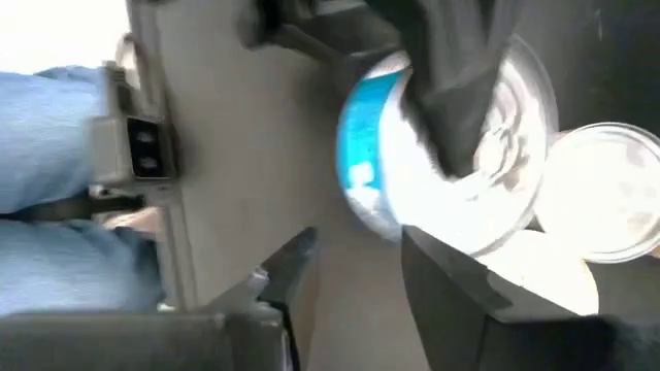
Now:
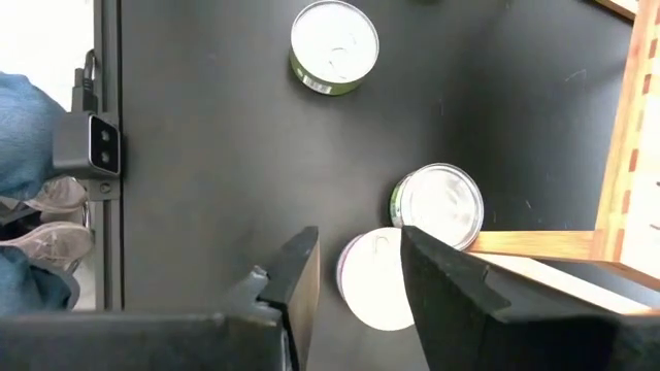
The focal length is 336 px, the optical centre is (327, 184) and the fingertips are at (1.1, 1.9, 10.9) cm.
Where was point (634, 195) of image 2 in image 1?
out of view
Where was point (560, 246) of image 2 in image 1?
out of view
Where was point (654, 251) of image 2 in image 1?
out of view
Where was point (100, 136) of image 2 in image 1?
[140, 139]
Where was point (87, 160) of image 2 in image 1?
[128, 171]
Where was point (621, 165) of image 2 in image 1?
out of view
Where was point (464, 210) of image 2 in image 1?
[643, 209]
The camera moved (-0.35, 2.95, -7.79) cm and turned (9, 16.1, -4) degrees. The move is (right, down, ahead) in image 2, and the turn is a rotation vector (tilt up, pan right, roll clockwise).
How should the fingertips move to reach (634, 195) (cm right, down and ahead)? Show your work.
Same point in image 1: out of view, so can't triangulate
Estimated depth ≈ 19.5 cm
Right of the camera ≈ 18.1 cm
Down from the camera ≈ 0.6 cm
From the fingertips = (right, down, depth) − fingertips = (18.1, 0.6, 19.5) − (1.1, 1.9, 10.9) = (17.0, -1.3, 8.6) cm
Between the fingers? no
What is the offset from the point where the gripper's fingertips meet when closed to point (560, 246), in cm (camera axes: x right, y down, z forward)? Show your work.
Same point in image 1: out of view, so can't triangulate
Estimated depth ≈ 22.9 cm
Right of the camera ≈ 16.1 cm
Down from the camera ≈ 4.3 cm
From the fingertips = (right, down, depth) − fingertips = (16.1, 4.3, 22.9) − (1.1, 1.9, 10.9) = (15.0, 2.4, 12.0) cm
Between the fingers? no
